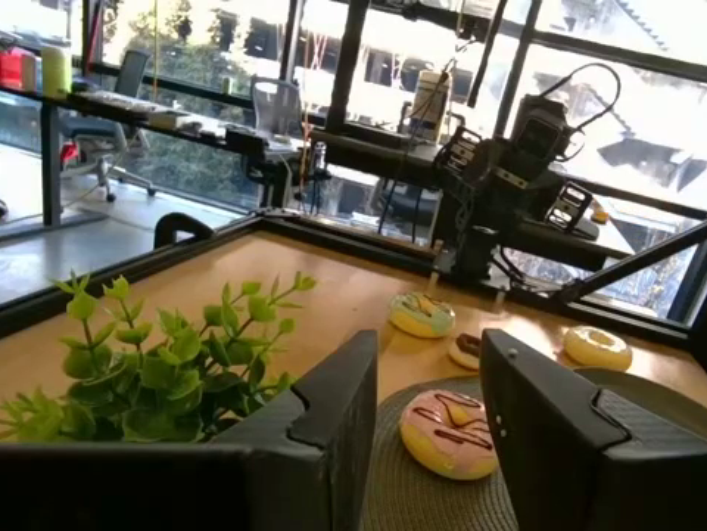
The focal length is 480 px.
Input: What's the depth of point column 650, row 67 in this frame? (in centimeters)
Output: The depth is 265.5 cm.
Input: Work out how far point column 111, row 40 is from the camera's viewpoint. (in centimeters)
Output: I'd estimate 346.5 cm.
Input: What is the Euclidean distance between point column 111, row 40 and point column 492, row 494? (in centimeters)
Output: It comes to 400.4 cm.
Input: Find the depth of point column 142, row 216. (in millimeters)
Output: Maybe 3318 mm.
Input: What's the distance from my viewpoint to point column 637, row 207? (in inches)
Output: About 113.3 in from the camera.
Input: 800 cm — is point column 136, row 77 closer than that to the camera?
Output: Yes.
